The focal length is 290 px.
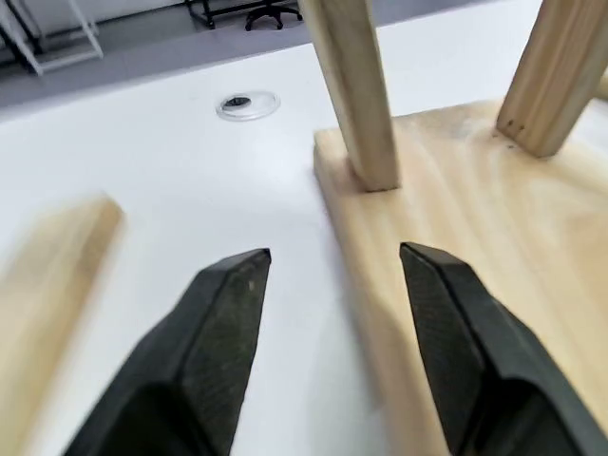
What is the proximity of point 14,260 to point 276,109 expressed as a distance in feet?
0.839

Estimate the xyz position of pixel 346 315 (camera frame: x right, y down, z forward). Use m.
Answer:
(0.018, 0.038, 0.148)

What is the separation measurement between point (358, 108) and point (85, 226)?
0.183m

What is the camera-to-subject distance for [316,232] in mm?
190

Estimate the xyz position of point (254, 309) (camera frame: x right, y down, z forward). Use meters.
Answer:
(-0.017, 0.020, 0.084)

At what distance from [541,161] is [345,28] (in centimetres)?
14.7

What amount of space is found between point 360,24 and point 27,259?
0.720 feet

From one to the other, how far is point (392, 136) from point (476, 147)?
0.254 ft

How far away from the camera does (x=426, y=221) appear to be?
15.2cm

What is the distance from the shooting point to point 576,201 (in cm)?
15.3

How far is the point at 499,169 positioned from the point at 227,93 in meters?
0.305

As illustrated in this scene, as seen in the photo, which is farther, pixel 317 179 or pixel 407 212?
pixel 317 179

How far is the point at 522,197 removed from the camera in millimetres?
158

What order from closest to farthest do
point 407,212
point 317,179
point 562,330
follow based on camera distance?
point 562,330, point 407,212, point 317,179

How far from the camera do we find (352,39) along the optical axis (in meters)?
0.117

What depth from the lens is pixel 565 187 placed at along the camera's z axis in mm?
161

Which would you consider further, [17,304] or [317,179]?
[317,179]

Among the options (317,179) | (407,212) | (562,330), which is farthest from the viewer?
(317,179)

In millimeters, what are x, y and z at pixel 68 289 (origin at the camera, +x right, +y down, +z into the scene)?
(-133, 26, 158)

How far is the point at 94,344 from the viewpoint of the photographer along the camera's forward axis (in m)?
0.143

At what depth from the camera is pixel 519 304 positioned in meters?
0.119

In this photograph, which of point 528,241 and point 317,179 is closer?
point 528,241

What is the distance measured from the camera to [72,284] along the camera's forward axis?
160mm
